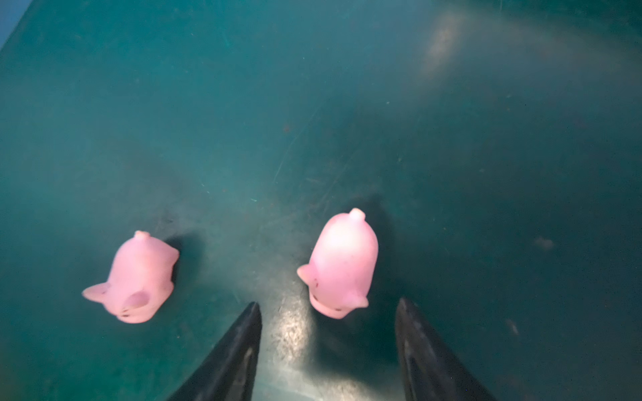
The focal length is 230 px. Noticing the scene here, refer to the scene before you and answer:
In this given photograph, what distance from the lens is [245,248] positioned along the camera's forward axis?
0.458ft

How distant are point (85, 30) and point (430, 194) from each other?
0.331m

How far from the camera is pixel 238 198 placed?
147mm

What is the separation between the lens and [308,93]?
151 millimetres

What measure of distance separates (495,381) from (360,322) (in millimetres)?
63

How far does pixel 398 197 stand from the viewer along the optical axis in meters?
0.127

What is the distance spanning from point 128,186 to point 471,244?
22.8cm

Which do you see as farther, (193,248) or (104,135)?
(104,135)

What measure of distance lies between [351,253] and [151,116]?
7.18 inches

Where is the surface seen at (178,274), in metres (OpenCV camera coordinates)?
(-0.093, 0.053, 0.145)

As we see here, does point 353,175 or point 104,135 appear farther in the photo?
point 104,135

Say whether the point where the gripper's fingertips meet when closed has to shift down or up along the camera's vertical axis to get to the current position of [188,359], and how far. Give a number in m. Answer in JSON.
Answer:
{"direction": "down", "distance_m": 0.045}

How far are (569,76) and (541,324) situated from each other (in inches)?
4.79

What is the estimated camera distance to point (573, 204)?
4.33 inches

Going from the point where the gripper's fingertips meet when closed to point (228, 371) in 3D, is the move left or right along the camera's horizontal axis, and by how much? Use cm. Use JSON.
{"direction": "left", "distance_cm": 2.7}

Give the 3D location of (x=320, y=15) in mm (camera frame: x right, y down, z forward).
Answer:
(-1, -116, 162)

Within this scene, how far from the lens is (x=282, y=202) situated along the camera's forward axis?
0.461ft

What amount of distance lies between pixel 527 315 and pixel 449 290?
3.4 centimetres

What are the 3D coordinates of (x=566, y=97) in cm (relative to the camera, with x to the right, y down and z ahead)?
(13.0, -4.5, 12.0)

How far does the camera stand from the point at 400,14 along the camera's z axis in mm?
149

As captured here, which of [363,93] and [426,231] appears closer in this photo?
[426,231]

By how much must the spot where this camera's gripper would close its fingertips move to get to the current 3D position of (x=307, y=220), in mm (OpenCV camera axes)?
(-8, -32, 41)

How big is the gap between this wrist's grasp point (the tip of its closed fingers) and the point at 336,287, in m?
0.013

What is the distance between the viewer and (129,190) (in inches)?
6.53

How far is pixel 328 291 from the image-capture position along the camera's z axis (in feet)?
0.326
